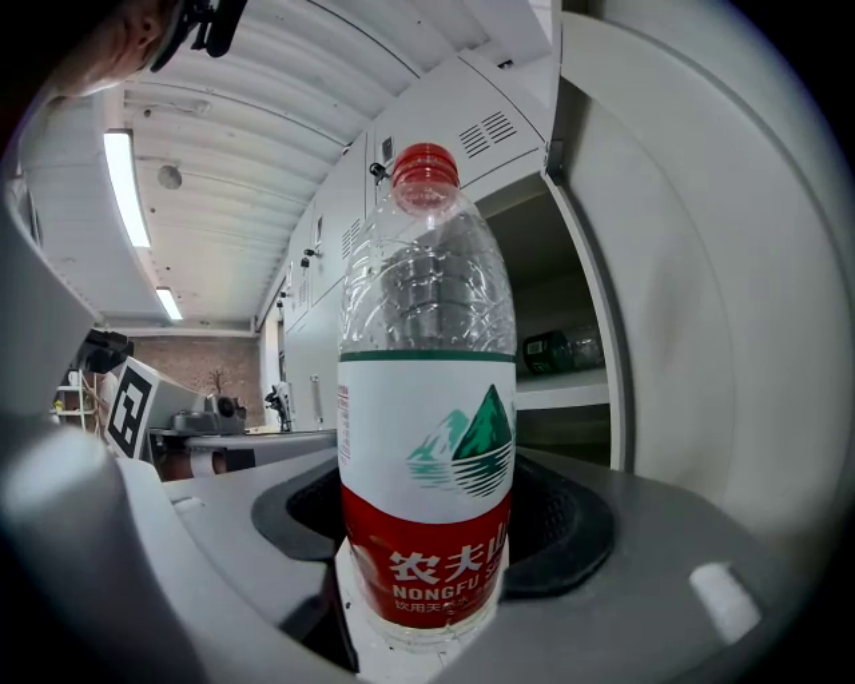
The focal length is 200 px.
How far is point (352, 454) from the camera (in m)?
0.061
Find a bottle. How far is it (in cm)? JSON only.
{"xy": [429, 329], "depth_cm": 5.9}
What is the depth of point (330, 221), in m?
0.434
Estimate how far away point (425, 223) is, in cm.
6.8
